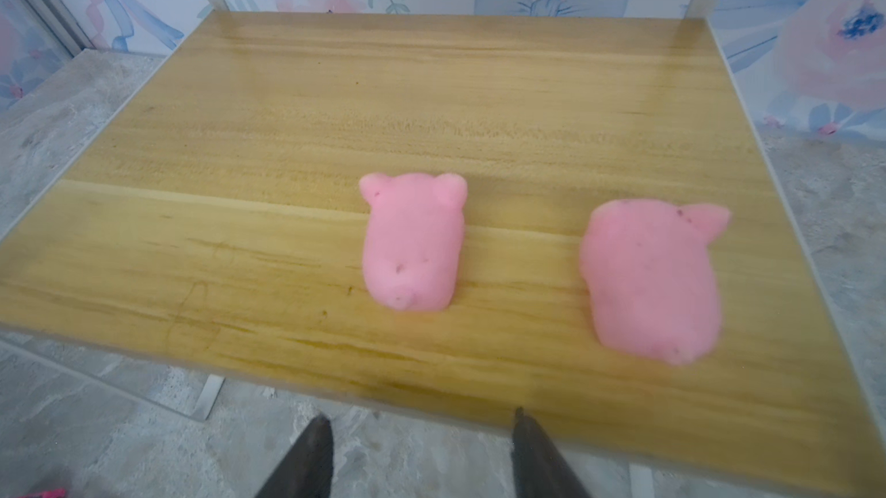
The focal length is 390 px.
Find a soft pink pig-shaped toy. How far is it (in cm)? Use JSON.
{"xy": [648, 273], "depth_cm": 9.6}
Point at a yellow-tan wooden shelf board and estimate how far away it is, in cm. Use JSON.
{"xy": [184, 254], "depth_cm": 14.4}
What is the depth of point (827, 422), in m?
0.096
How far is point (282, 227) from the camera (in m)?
0.147
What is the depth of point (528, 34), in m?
0.205
